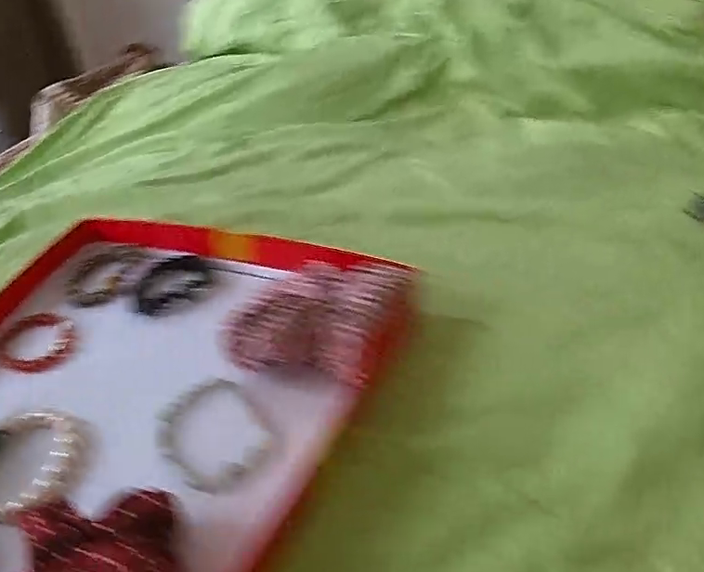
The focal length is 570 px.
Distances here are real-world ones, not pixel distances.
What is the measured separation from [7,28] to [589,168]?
1.137 metres

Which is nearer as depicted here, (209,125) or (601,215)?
(601,215)

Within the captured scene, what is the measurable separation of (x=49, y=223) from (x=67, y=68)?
2.928ft

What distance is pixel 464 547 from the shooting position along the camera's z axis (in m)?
0.205

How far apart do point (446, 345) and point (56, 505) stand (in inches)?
8.13

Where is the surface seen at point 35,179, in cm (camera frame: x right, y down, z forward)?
(-34.3, -14.0, 56.7)

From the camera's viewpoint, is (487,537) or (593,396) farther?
(593,396)

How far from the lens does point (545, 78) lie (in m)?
0.521

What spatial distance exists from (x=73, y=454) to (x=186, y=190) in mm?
278

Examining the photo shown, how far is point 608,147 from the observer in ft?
1.497

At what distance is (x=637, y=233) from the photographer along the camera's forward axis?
1.221ft

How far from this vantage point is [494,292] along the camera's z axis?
0.331 m

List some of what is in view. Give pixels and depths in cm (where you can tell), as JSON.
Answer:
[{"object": "red bead bracelet", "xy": [38, 344]}, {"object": "pale bead bracelet", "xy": [215, 436]}, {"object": "red-rimmed white tray", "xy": [391, 339], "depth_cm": 28.3}, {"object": "pearl bracelet", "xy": [29, 461]}, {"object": "dark red scrunchie", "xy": [89, 566], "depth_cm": 16.9}]

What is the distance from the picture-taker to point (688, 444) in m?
0.234

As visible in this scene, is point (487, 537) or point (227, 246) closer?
point (487, 537)

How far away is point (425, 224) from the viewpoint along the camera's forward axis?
1.303 ft

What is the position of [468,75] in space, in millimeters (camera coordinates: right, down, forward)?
(120, -223, 556)

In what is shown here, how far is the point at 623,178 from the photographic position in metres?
0.429
